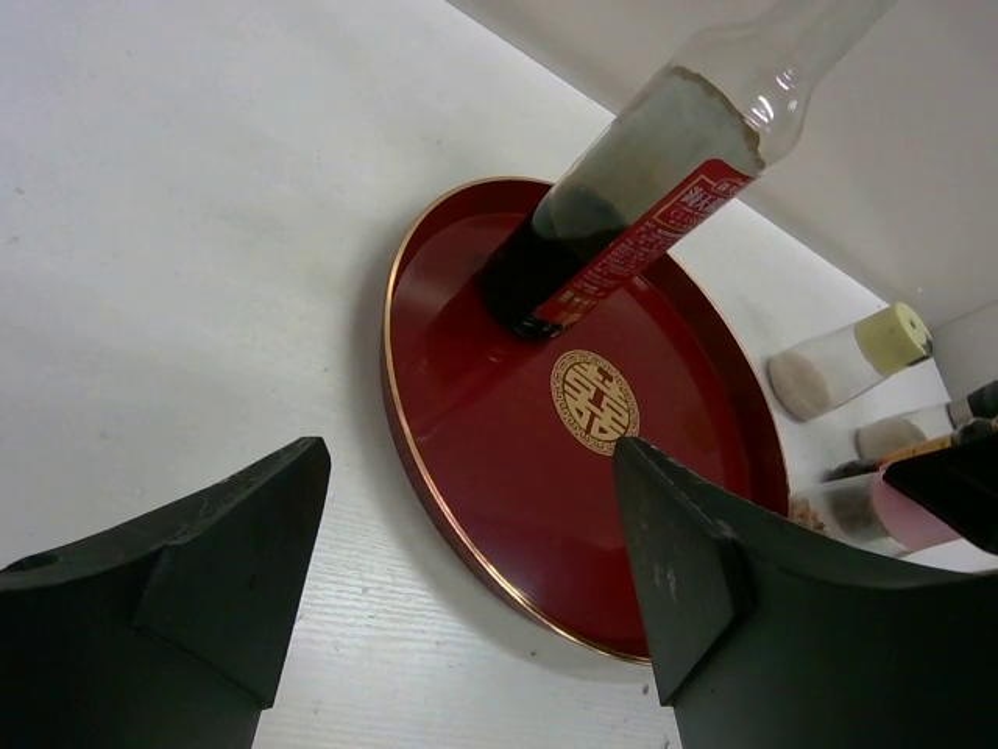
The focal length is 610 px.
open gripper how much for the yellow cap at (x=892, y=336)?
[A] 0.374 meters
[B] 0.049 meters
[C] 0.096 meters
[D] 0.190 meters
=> B
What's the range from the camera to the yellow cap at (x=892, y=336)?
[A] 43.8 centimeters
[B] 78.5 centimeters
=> A
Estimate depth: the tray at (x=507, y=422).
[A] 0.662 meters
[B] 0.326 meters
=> B
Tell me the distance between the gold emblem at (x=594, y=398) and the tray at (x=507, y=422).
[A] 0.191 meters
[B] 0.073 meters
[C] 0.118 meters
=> B
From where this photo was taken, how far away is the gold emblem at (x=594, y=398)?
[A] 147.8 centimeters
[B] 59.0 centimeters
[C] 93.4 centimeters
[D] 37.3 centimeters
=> D
